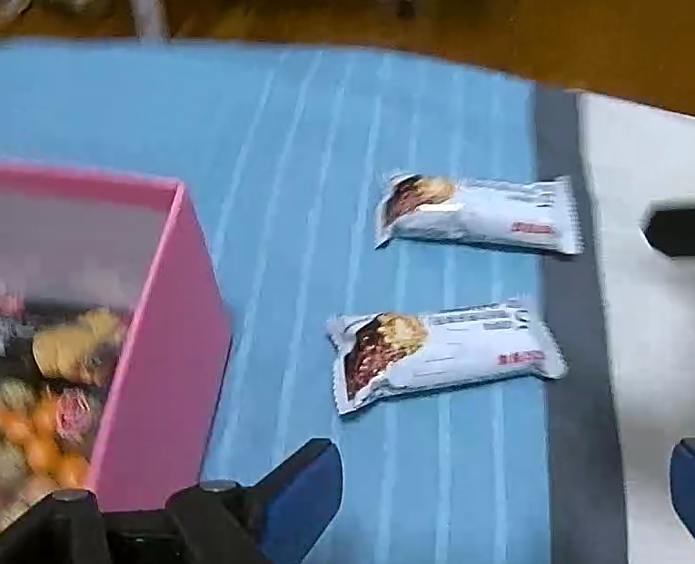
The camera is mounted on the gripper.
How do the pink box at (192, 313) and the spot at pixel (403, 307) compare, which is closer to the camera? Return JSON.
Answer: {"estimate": "pink box at (192, 313)"}
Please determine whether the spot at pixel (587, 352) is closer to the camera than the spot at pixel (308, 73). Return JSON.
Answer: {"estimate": true}
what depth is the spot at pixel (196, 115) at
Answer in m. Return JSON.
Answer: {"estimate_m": 0.407}
